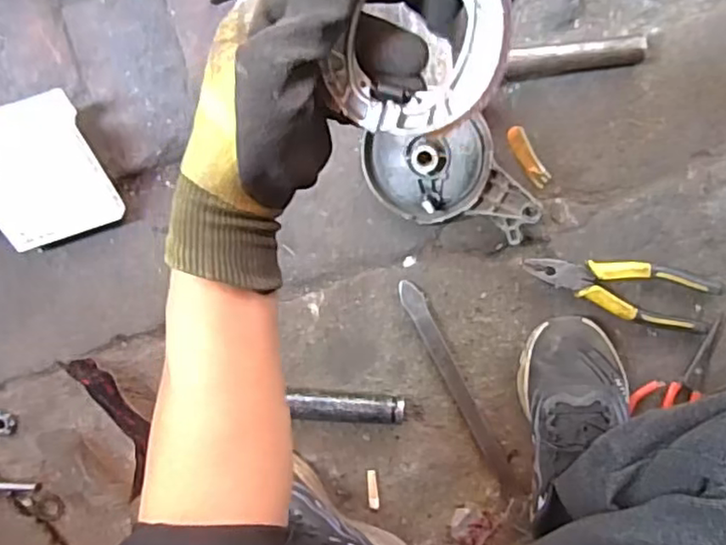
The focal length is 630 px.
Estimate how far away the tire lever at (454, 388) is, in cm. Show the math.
Opposite edges: (402, 279), (515, 498)
Actual size parallel to the image plane ≈ 26.0 cm
Size in pixels = √((515 − 402)² + (498 − 279)²) = 246 px
Distance from the camera = focal length × actual size / size in pixels = 630 × 26.0 / 246 = 66.6 cm
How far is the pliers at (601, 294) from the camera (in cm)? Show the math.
Opposite edges: (532, 275), (704, 322)
Actual size parallel to the image plane ≈ 18.1 cm
Size in pixels = √((704 − 532)² + (322 − 275)²) = 178 px
Distance from the camera = focal length × actual size / size in pixels = 630 × 18.1 / 178 = 64.1 cm
